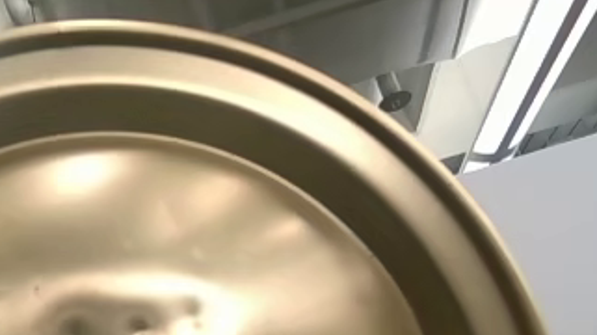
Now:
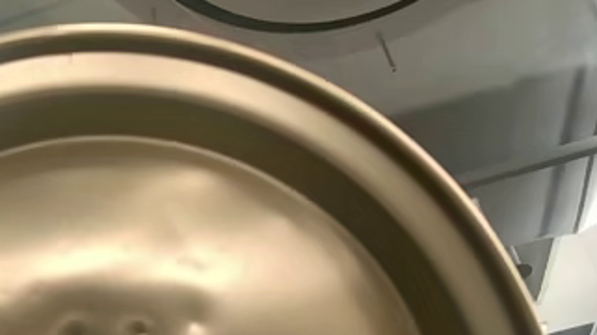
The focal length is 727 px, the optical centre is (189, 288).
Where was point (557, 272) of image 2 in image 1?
[435, 100]
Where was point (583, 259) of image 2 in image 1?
[459, 86]
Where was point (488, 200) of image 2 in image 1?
[371, 21]
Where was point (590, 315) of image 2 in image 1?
[464, 144]
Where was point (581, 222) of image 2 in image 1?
[459, 46]
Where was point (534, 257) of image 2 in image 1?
[414, 84]
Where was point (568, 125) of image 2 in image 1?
out of view
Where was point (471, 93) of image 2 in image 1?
out of view
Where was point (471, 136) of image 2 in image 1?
out of view
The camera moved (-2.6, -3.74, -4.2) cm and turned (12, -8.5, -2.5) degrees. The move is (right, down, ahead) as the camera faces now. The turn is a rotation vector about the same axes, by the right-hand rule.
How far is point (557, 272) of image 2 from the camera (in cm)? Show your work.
Same point in image 1: (435, 100)
Lens distortion: small
With the camera's turn undone = (435, 100) rotated by (-12, 8.5, 2.5) degrees = (558, 263)
Parallax in y = 263 - 272 = -9 px, too small to triangulate
Depth ≈ 260.9 cm
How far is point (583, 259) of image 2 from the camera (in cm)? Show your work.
Same point in image 1: (459, 86)
Lens distortion: small
With the camera's turn undone = (459, 86) rotated by (-12, 8.5, 2.5) degrees = (584, 250)
Parallax in y = 250 - 259 = -9 px, too small to triangulate
Depth ≈ 254.6 cm
